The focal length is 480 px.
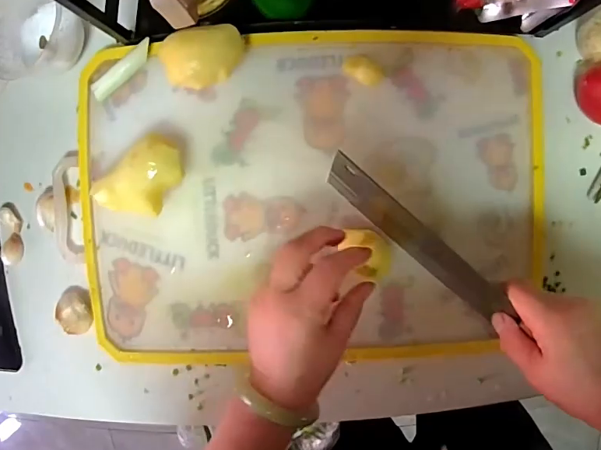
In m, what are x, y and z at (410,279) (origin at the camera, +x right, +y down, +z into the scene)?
(0.099, 0.049, 0.422)

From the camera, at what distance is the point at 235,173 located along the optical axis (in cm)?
42.1

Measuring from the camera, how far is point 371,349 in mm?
428

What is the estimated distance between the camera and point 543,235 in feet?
1.329

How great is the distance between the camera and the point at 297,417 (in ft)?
1.127

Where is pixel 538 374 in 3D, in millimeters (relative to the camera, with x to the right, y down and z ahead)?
(155, 102, 279)

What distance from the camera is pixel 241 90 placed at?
41.1 cm

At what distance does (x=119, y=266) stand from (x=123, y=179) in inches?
3.73

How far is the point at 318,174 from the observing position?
41.5cm

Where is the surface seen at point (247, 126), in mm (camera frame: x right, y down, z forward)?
(-48, -85, 413)

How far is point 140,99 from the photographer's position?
41.5 cm

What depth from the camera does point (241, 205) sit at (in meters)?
0.420

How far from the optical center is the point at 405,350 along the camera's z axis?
16.68 inches

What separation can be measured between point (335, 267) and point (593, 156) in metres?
0.290

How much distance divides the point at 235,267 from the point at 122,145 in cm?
15.3
